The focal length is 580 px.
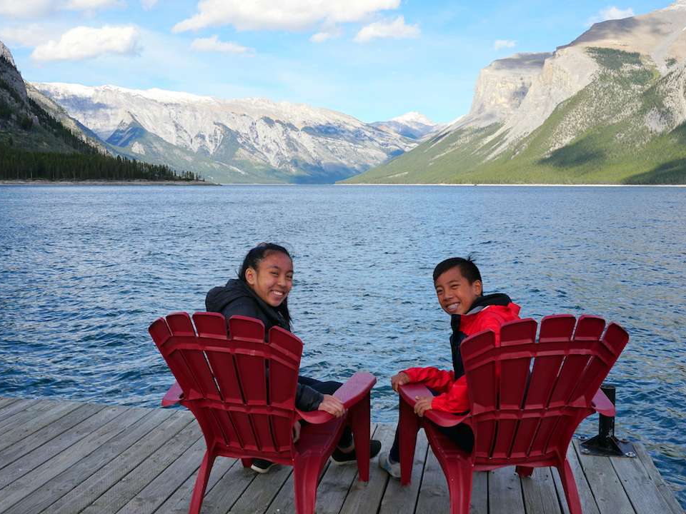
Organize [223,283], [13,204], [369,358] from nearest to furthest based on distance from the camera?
[369,358], [223,283], [13,204]

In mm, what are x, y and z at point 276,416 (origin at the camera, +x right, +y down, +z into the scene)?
(-399, 963, 3484)

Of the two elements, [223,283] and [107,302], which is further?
[223,283]

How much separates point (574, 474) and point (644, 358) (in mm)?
8180

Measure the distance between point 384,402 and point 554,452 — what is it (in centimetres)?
554

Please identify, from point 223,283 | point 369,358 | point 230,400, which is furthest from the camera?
point 223,283

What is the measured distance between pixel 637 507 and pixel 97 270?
21609mm

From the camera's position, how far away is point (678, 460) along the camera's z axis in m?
7.29

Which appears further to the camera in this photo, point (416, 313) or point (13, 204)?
point (13, 204)

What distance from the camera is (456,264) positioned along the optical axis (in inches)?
157

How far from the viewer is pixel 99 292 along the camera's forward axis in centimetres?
1766

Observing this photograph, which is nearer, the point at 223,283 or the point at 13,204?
the point at 223,283

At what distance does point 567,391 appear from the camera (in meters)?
3.47

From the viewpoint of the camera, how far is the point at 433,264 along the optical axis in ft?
82.5

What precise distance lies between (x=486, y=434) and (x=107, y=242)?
3247 cm

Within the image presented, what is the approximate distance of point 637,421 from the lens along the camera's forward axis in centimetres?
853

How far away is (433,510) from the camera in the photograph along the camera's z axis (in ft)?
12.9

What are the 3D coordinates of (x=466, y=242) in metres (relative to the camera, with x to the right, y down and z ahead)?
(7.41, -0.87, 35.05)

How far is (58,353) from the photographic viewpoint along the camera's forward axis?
11.3m

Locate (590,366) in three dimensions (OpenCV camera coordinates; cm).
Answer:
(142, 63, 339)

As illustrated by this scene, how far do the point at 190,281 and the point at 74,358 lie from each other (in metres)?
9.37

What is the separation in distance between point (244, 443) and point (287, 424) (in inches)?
16.6

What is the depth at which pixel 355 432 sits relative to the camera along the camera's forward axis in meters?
4.16
